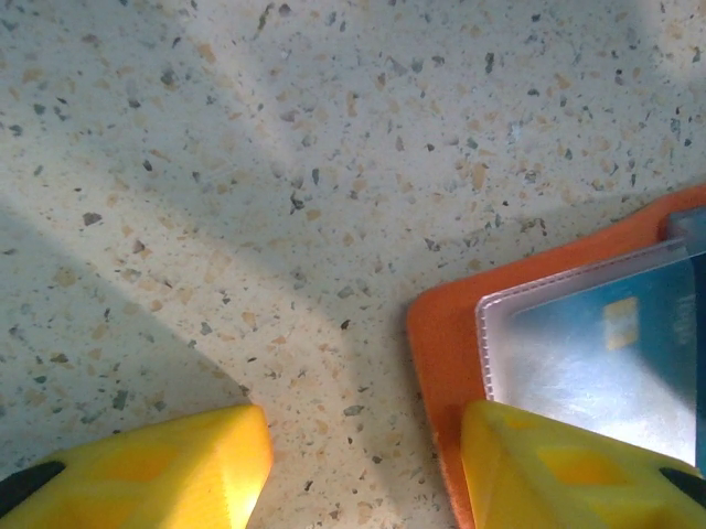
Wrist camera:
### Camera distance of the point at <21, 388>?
7.8 cm

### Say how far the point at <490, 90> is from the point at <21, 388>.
11.1 cm

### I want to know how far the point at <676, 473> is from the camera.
6.1 cm

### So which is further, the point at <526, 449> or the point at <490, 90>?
the point at <490, 90>

